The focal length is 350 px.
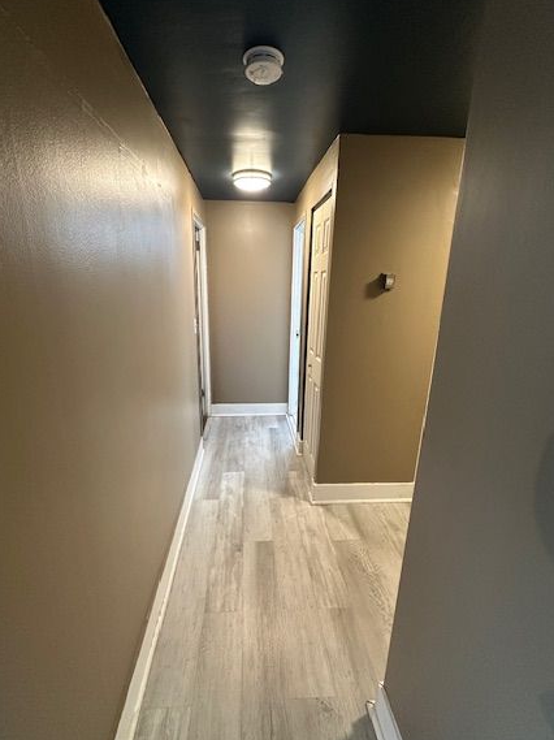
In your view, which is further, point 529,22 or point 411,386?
point 411,386

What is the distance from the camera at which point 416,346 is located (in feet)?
7.39

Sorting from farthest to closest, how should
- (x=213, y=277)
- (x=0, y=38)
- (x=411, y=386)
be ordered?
(x=213, y=277)
(x=411, y=386)
(x=0, y=38)

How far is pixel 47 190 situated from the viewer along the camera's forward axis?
2.32 ft

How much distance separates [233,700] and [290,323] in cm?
311

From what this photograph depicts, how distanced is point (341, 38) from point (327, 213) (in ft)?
3.79

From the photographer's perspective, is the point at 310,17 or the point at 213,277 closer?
the point at 310,17

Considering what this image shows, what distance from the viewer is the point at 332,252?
2.07m

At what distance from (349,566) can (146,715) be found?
1159 millimetres

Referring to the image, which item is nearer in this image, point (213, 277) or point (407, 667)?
point (407, 667)

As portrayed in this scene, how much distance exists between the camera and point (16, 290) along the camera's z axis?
0.61 meters

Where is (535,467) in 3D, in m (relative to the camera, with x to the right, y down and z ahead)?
(0.44, 0.17, 0.60)

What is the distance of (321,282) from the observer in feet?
7.95

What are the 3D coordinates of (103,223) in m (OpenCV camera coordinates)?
(-0.51, -0.43, 1.00)

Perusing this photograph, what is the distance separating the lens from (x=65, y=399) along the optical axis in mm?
785

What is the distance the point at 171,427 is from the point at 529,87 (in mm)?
1840

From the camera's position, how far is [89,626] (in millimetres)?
887

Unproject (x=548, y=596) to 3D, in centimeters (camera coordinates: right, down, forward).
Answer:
(44, 37, 58)

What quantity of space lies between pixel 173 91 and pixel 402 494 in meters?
2.66

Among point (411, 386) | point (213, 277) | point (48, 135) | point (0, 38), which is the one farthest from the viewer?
point (213, 277)

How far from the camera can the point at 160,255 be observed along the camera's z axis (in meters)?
1.70

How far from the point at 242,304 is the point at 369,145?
2.07 m

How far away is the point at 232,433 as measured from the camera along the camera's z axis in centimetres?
360
